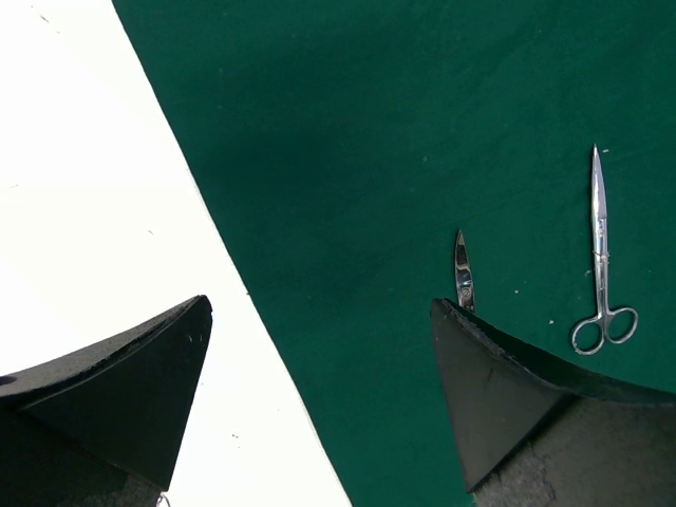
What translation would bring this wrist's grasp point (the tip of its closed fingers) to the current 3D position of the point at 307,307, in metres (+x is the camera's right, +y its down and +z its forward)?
(-0.013, 0.016, 0.126)

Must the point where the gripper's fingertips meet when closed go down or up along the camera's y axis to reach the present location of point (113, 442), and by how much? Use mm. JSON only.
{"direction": "down", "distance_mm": 21}

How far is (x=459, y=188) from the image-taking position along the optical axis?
26.1 centimetres

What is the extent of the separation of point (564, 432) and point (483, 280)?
23.3cm

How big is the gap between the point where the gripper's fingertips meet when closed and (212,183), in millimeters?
127

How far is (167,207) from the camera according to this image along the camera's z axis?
0.241 meters

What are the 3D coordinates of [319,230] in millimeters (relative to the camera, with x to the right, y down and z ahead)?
(-10, -17, 258)

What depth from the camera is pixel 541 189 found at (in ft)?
0.880

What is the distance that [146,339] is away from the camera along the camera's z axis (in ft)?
0.331

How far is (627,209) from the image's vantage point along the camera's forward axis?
11.11 inches

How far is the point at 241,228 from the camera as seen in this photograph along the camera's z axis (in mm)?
251

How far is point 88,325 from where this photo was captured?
10.22 inches

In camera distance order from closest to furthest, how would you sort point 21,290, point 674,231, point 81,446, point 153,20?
1. point 81,446
2. point 153,20
3. point 21,290
4. point 674,231

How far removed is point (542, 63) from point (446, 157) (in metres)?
0.076

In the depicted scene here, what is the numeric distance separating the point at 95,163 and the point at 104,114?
0.089 ft

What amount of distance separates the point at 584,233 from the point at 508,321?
3.14 inches

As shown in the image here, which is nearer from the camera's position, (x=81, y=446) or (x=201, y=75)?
(x=81, y=446)

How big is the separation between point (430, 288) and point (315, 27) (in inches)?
6.84

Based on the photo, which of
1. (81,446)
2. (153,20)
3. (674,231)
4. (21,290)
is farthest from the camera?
(674,231)

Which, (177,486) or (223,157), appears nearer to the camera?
(223,157)

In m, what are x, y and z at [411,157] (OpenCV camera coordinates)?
(0.046, -0.060, 0.250)

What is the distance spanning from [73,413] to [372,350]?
236 millimetres

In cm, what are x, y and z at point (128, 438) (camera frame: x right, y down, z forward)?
(-4.6, 4.0, 9.1)

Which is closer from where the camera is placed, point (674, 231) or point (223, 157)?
point (223, 157)

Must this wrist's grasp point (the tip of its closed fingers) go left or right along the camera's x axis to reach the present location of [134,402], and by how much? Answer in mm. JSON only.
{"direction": "left", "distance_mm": 40}

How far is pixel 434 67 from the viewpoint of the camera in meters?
0.234

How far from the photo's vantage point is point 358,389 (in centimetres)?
30.3
